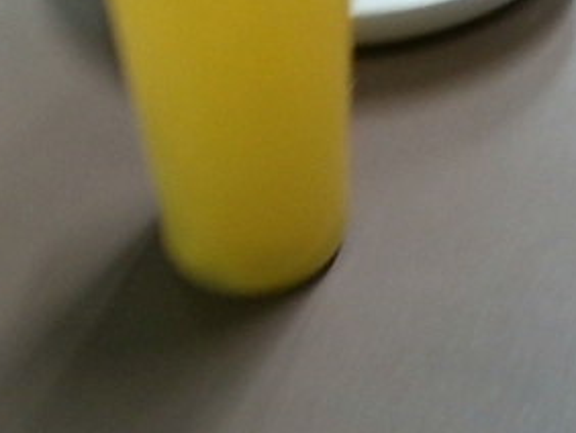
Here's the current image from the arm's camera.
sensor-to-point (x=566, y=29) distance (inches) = 9.9
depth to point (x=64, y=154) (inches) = 8.8
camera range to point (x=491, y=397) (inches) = 6.7
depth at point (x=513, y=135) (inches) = 8.7
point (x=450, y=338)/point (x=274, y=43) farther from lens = point (x=450, y=338)
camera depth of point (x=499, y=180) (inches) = 8.2
